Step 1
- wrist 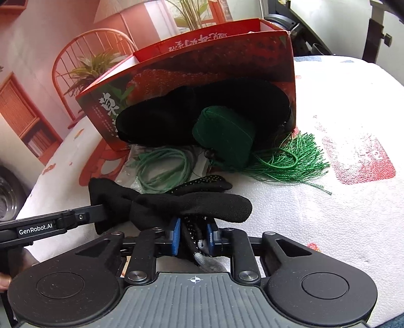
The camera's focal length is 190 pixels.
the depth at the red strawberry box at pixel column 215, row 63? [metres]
~0.181 metres
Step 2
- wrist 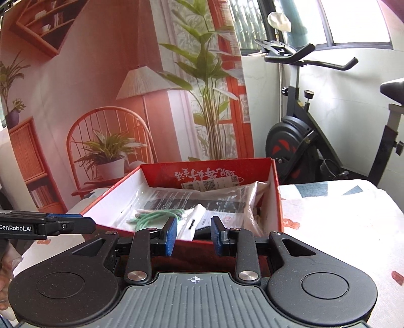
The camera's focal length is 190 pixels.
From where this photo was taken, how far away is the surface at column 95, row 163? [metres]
~0.835 metres
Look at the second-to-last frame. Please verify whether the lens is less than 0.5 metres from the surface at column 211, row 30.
yes
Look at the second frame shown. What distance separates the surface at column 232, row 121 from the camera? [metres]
~0.926 metres
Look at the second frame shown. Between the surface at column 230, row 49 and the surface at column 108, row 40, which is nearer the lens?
the surface at column 108, row 40
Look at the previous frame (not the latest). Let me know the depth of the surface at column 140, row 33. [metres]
~0.650 metres
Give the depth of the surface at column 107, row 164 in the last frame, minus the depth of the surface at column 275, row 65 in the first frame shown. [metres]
0.689 metres
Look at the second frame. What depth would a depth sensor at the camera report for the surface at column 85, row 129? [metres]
~0.763 metres
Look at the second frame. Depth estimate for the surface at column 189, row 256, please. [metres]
~0.203 metres
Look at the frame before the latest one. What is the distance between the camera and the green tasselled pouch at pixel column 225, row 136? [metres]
~0.195 metres
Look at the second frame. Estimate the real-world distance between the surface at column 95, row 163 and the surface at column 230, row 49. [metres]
~0.882 metres
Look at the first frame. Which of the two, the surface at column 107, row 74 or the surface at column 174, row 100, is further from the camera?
the surface at column 107, row 74
